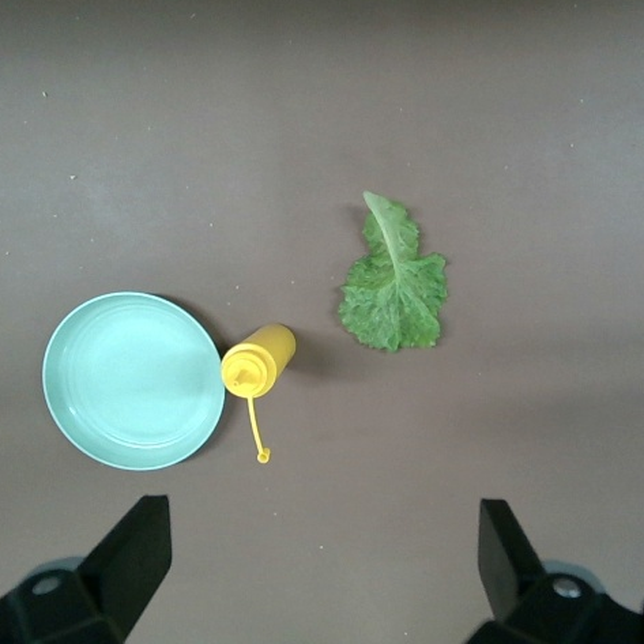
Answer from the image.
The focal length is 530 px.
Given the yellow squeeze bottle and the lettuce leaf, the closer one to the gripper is the yellow squeeze bottle.
